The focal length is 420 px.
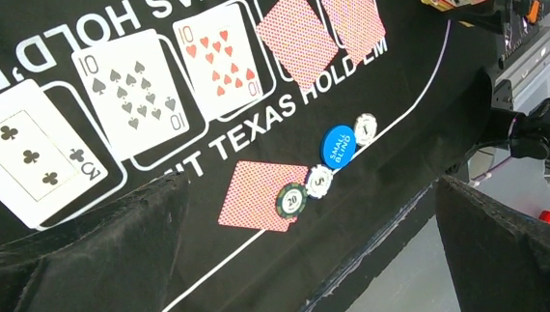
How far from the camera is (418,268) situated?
638 mm

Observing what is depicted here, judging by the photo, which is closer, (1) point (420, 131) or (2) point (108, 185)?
(2) point (108, 185)

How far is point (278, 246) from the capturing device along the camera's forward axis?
457 millimetres

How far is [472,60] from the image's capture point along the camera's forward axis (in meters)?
0.595

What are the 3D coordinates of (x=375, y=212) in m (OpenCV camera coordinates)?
(0.133, 0.073, 0.543)

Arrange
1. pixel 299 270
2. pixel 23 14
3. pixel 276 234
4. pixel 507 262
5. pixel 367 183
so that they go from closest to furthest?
pixel 507 262 → pixel 23 14 → pixel 276 234 → pixel 299 270 → pixel 367 183

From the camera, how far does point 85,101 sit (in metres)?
0.313

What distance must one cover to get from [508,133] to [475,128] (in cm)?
5.5

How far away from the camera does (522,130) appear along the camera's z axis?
0.560 m

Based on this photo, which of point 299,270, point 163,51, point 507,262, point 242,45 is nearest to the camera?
point 507,262

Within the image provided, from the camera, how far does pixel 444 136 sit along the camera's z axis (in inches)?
23.43

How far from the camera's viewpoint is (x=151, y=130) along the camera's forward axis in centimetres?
34.6

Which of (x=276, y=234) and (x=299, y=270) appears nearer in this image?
(x=276, y=234)

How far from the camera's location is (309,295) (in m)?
0.506

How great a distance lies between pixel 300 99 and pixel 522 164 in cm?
59.0

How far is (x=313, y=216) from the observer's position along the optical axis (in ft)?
1.564

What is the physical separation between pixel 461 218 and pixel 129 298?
9.3 centimetres

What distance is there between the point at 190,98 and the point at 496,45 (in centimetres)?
51.7

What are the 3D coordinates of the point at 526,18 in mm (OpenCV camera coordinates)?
(433, -235, 663)

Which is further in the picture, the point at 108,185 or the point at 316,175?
the point at 316,175

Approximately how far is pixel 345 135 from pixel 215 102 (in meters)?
0.167

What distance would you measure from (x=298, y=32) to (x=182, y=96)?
0.132 m

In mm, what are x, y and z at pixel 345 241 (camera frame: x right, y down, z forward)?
(90, 107, 521)
